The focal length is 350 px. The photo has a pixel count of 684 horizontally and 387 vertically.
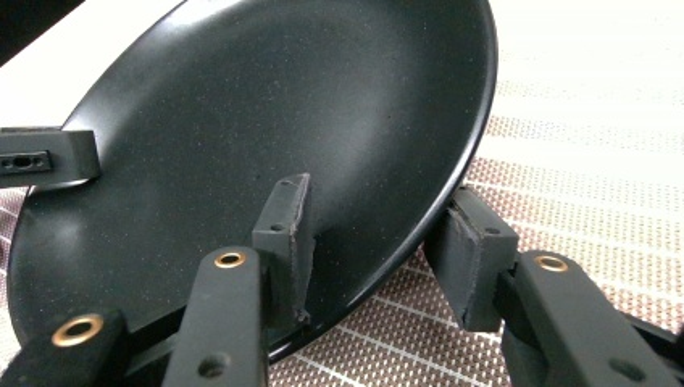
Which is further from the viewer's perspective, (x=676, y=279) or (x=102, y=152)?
(x=102, y=152)

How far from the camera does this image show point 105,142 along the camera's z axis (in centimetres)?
18.5

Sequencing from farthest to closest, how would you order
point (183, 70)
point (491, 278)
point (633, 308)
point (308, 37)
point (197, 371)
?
point (183, 70) > point (308, 37) > point (633, 308) > point (491, 278) > point (197, 371)

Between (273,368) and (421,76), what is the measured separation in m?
0.104

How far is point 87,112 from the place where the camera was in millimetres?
190

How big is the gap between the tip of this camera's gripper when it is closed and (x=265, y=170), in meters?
0.049

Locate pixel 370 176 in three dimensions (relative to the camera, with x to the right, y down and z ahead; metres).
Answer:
(0.009, -0.005, 0.106)

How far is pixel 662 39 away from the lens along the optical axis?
5.53 inches

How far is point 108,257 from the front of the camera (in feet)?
0.443

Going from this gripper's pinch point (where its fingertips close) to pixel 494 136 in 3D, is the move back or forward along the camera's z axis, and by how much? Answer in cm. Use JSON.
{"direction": "forward", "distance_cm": 2.4}

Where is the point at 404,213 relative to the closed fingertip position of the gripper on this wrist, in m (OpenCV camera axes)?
(0.007, -0.001, -0.024)

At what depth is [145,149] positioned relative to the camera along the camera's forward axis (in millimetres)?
176

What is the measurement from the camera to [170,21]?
0.655 feet

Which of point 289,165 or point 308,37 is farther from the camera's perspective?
point 308,37

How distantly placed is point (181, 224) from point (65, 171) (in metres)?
0.074

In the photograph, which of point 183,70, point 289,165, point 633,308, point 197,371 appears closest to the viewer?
point 197,371

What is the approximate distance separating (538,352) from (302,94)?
12.9 centimetres

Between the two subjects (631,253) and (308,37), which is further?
(308,37)

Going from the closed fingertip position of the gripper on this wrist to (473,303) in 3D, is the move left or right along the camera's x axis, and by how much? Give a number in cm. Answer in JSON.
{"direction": "right", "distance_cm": 1.9}

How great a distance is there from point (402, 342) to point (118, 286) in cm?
9.7

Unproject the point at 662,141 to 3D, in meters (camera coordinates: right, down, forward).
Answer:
(0.107, -0.017, 0.116)

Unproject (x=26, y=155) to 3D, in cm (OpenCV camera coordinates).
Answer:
(-13.7, -1.6, 15.1)

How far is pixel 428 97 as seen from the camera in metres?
0.104

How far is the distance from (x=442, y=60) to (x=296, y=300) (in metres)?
0.081

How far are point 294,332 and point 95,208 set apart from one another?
136 millimetres

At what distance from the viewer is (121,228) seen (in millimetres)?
147

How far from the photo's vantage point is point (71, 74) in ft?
0.974
